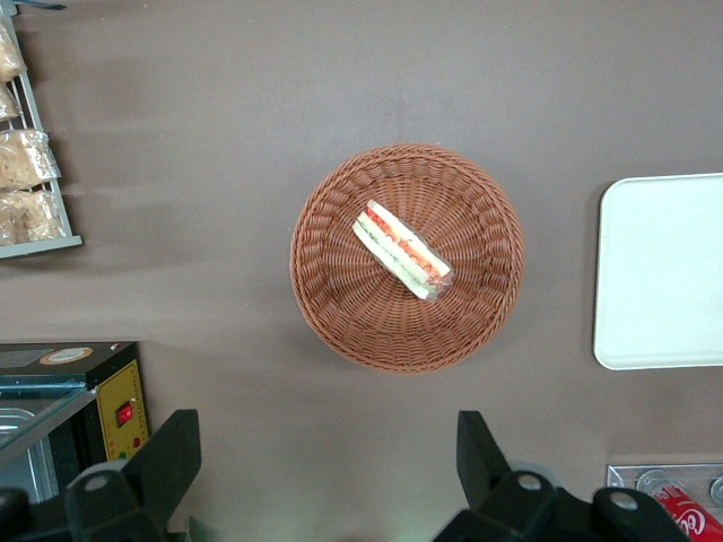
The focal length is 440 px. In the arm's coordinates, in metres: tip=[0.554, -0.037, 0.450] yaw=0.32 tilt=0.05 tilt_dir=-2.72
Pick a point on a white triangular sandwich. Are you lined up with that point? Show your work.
White triangular sandwich: pixel (402, 250)
Spot straight below the gripper: (369, 260)
Offset right in the image ≈ 0.041 m
Offset up in the image ≈ 0.022 m
Image right, in the arm's axes = (cos(yaw), sin(yaw)) = (cos(0.32), sin(0.32)) = (0.949, 0.315)
Image up, in the arm's axes = (-sin(yaw), cos(yaw)) = (-0.315, 0.949)
Move = offset right × image right + offset up × image up = 0.041 × (0.949, 0.315) + 0.022 × (-0.315, 0.949) = (0.032, 0.034) m
Target = tip + move = (0.554, -0.037) + (0.032, 0.034) = (0.586, -0.003) m
Length of the move = √(0.032² + 0.034²) = 0.047 m
Lined up (within 0.02 m)? 0.047 ≥ 0.02, so no
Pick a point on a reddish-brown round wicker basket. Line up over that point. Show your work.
Reddish-brown round wicker basket: pixel (328, 305)
Spot straight below the gripper: (369, 260)
Offset right in the image ≈ -0.057 m
Offset up in the image ≈ -0.061 m
Image right, in the arm's axes = (cos(yaw), sin(yaw)) = (cos(0.32), sin(0.32)) = (0.949, 0.315)
Image up, in the arm's axes = (-sin(yaw), cos(yaw)) = (-0.315, 0.949)
Move = offset right × image right + offset up × image up = -0.057 × (0.949, 0.315) + (-0.061) × (-0.315, 0.949) = (-0.035, -0.076) m
Target = tip + move = (0.554, -0.037) + (-0.035, -0.076) = (0.519, -0.113) m
Length of the move = √((-0.035)² + (-0.076)²) = 0.084 m
Lined up before the move (within 0.02 m)? 0.084 ≥ 0.02, so no
